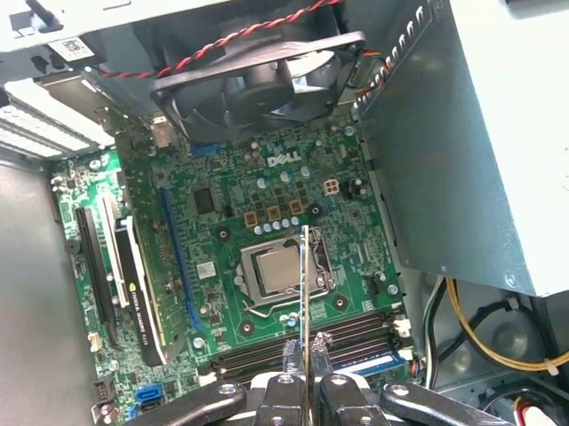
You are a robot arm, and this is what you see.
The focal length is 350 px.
So how far away from us is the spot at (361, 353) in this picture? Reply in plain English. From the viewpoint of this photo, the spot at (361, 353) is 0.267 metres away.
Determine whether the spot at (497, 306) or the spot at (543, 114) is closer to the camera. Reply in plain English. Comparing how far the spot at (497, 306) and the spot at (543, 114) are from the camera, the nearer is the spot at (543, 114).
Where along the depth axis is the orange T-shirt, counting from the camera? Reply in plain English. I can't find the orange T-shirt in this picture.
Find the processor. Give the pixel, then the depth in meters. (276, 269), 0.273 metres
Where in the image do you see the green motherboard, and how far from the camera (in meters)? (266, 190), 0.282 metres
